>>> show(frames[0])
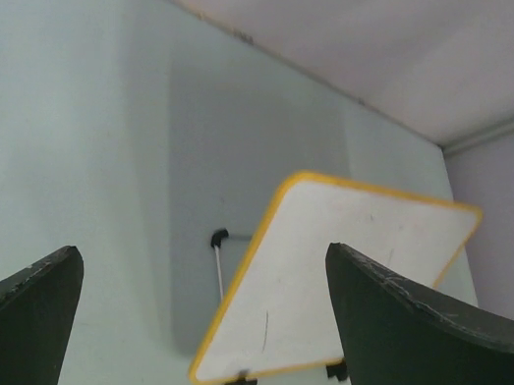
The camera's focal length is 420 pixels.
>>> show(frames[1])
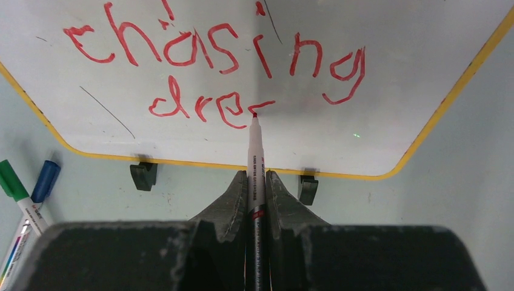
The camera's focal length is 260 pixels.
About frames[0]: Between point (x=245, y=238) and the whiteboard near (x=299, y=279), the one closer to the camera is the whiteboard near (x=299, y=279).
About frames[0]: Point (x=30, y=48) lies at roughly 0.38 m from the camera.
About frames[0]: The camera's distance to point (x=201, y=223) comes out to 0.45 m.
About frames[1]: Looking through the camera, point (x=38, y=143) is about 0.26 m away.
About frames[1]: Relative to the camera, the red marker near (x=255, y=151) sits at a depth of 0.15 m.
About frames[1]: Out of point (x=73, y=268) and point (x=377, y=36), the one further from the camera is point (x=377, y=36).
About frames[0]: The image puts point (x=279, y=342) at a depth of 0.39 m.
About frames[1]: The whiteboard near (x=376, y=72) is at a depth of 0.16 m.
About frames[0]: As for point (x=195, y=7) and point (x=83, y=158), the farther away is point (x=195, y=7).
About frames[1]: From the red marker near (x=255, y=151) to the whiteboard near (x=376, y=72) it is 0.09 m.
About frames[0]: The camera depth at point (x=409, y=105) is 0.81 m.
